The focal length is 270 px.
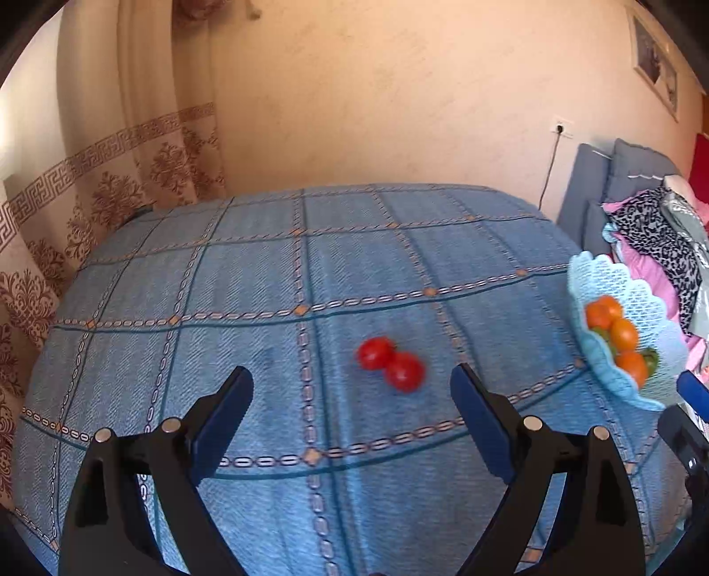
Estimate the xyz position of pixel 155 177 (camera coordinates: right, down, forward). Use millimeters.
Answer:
(-492, -291, 510)

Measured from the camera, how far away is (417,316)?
0.244 meters

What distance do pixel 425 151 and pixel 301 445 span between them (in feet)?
3.616

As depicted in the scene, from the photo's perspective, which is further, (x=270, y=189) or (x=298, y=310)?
(x=270, y=189)

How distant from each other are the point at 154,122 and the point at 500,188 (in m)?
1.358

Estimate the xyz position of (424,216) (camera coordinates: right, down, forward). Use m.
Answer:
(0.108, -0.112, 0.379)

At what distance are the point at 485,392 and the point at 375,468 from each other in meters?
0.104

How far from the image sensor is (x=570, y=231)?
1.123 meters

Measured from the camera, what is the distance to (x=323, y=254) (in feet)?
0.994

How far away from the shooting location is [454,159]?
0.994 m

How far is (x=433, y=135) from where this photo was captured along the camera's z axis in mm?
920

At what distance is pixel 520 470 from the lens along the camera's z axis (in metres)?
0.050

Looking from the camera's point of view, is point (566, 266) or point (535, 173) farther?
point (535, 173)

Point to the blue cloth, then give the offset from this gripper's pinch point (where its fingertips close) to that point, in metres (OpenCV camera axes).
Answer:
[265, 275], offset (-0.090, -0.054, 0.146)

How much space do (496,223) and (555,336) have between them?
0.213m

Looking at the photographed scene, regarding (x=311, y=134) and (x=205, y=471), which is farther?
(x=311, y=134)

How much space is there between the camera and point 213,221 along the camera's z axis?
1.174ft

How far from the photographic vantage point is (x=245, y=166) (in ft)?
3.031
